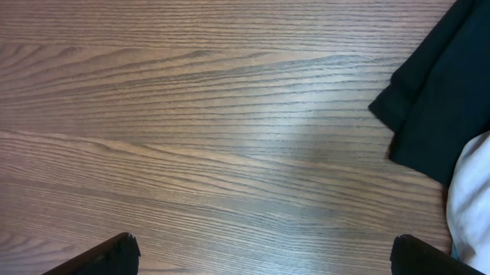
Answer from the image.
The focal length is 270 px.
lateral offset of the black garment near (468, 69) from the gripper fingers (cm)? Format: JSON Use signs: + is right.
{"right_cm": 18.9}
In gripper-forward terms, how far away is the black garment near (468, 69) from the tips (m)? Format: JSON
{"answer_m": 0.188}
